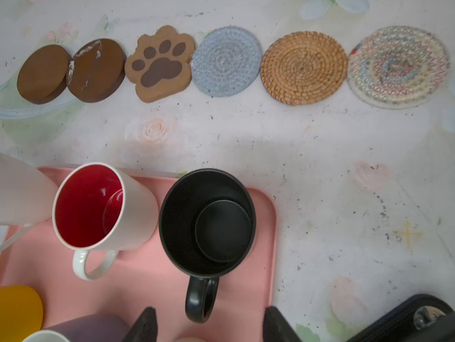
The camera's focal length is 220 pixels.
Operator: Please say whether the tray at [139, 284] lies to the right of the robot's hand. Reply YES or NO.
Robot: NO
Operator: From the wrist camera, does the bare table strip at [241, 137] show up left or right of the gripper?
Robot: It's right for the bare table strip at [241, 137].
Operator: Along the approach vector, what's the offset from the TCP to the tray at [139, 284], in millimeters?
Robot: The tray at [139, 284]: 137 millimeters.
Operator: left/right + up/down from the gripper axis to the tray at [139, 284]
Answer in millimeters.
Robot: You'd move 84 millimeters left and 131 millimeters down.
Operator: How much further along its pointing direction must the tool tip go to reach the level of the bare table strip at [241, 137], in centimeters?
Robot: Looks like 23.1 centimeters.
